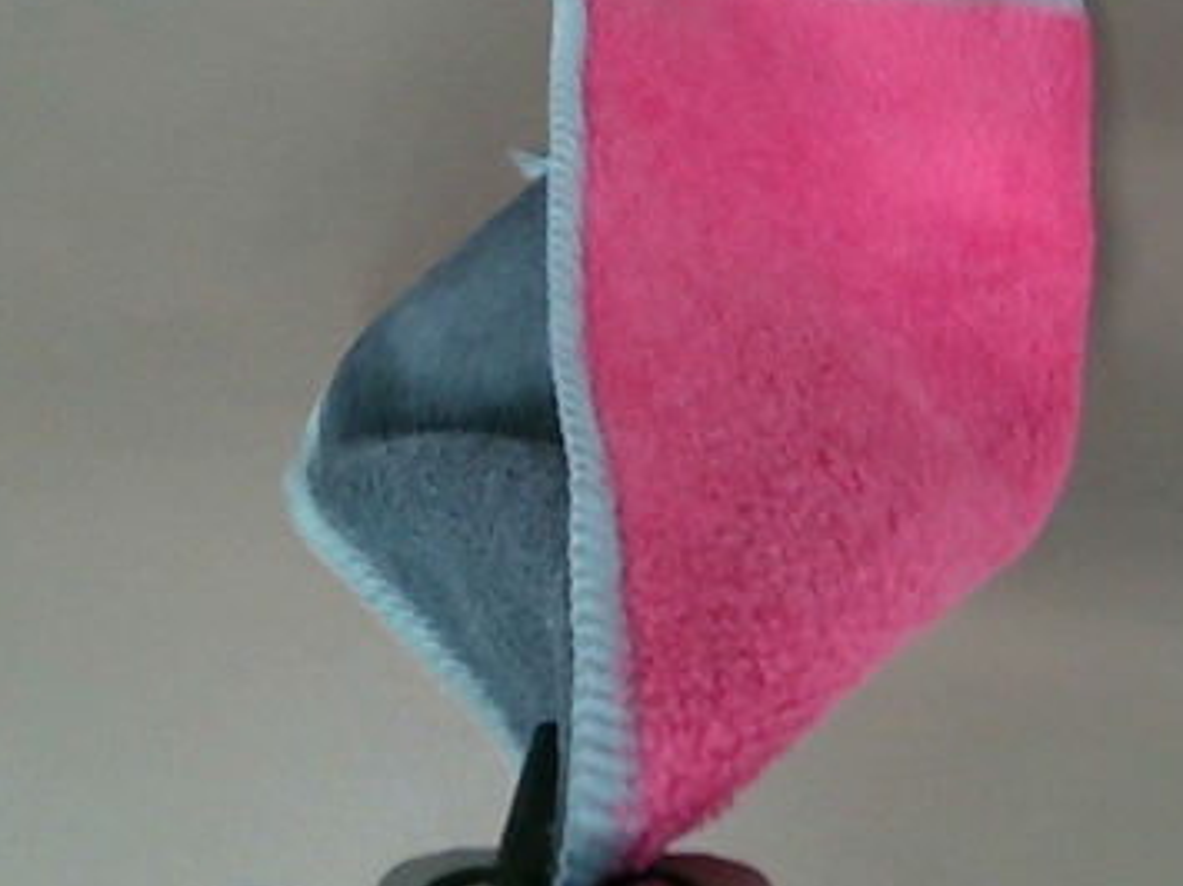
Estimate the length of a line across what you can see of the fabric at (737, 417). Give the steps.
Real size ≈ 13.6 cm
Edges: (415, 287), (1029, 535)
Apparent size = √((1029 - 415)² + (535 - 287)²) = 662 px
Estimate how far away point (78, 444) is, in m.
0.321
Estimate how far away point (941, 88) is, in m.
0.243
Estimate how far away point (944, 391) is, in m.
0.250
